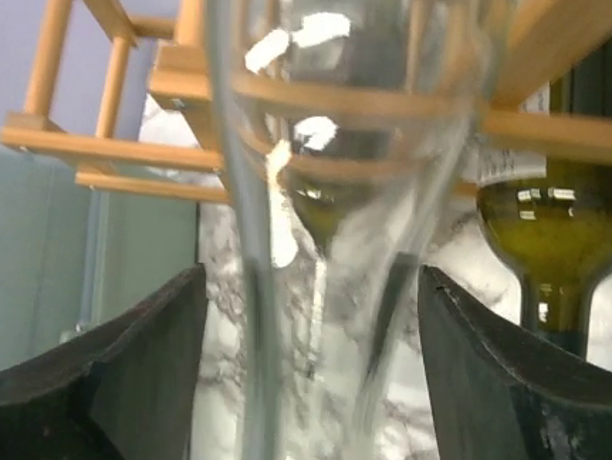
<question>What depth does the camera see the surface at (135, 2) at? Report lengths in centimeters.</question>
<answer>Around 69.1 centimeters.</answer>
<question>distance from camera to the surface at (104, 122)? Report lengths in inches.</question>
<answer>Maybe 15.9 inches.</answer>
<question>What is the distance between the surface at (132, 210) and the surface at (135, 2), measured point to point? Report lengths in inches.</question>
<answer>Approximately 12.7 inches.</answer>
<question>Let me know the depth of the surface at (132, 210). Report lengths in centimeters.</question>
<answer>That's 51.6 centimeters.</answer>
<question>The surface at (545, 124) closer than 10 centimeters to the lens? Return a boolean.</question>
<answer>false</answer>
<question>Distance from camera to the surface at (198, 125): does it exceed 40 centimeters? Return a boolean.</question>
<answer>false</answer>
